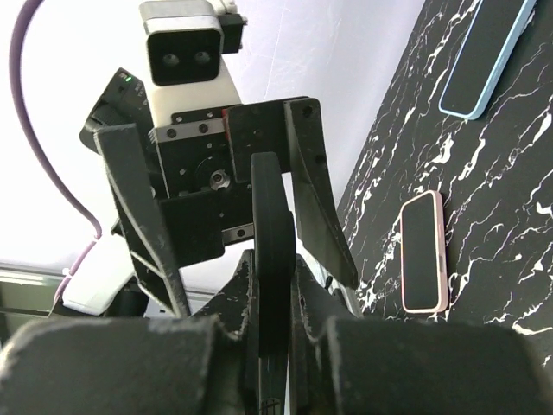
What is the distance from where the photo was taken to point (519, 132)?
1.087 feet

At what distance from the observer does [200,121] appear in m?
0.213

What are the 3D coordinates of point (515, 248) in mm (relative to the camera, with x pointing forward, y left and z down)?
(314, -221, 35)

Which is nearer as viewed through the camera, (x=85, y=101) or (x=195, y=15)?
(x=195, y=15)

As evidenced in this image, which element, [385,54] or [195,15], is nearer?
[195,15]

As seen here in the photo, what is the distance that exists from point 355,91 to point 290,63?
0.138m

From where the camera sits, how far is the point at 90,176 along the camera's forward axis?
72.5 cm

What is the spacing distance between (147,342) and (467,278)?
40.0 cm

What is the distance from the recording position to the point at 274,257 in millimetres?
109

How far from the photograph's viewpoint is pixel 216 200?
22.5 centimetres

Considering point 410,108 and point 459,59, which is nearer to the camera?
point 459,59

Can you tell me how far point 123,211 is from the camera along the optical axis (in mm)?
198

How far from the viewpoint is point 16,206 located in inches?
29.52

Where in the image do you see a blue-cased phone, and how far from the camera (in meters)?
[484,56], 0.379 meters

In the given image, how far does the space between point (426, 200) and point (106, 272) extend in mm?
401

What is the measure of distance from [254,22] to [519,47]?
1.340 feet

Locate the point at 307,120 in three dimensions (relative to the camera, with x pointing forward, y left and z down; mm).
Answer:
(215, -17, -58)

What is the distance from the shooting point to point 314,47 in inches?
24.12
